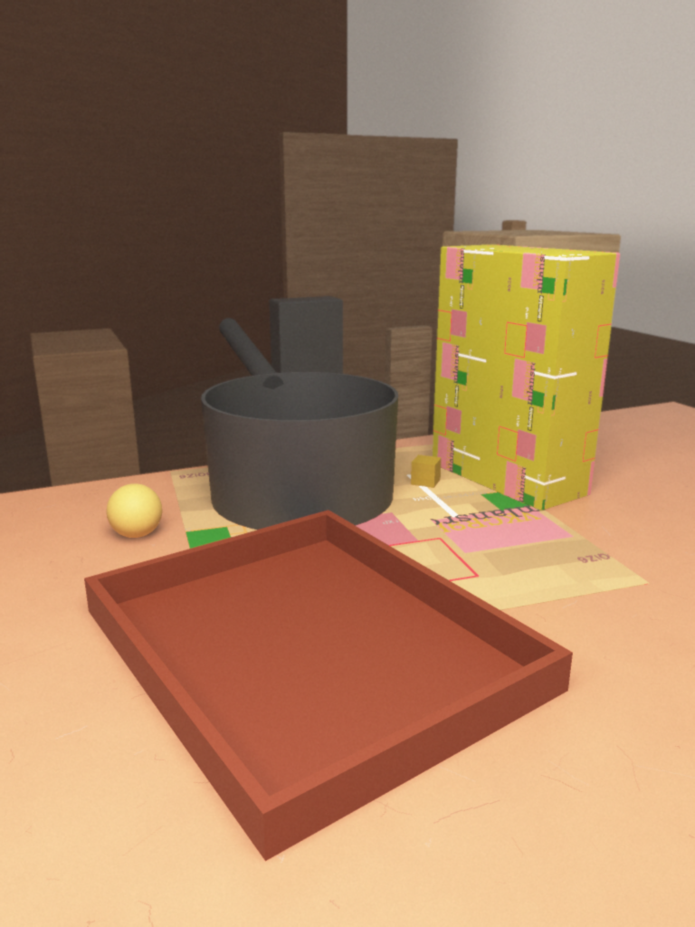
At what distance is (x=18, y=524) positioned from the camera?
1.986 ft

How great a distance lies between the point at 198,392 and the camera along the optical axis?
13.840 ft

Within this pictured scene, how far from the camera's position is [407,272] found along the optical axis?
3467mm

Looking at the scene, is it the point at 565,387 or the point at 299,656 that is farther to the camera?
the point at 565,387

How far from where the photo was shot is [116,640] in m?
0.429

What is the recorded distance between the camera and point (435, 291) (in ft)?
11.675

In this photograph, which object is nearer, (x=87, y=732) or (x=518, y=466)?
(x=87, y=732)

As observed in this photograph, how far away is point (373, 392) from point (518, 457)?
0.146m

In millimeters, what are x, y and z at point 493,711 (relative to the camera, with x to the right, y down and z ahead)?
(73, 123, 362)

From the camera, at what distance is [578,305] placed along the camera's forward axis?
58.2cm

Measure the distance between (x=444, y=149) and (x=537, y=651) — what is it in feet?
10.975

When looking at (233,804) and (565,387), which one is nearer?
(233,804)

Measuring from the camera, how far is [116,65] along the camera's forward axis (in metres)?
3.562

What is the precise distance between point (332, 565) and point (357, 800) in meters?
0.224

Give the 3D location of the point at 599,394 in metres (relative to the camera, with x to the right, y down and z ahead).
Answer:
(0.218, -0.060, 0.630)

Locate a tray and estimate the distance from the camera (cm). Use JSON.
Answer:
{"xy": [318, 667], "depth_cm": 41.4}

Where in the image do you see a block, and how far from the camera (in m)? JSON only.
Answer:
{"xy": [425, 471], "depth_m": 0.679}

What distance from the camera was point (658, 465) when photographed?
29.16 inches

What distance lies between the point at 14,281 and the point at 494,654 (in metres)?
3.426
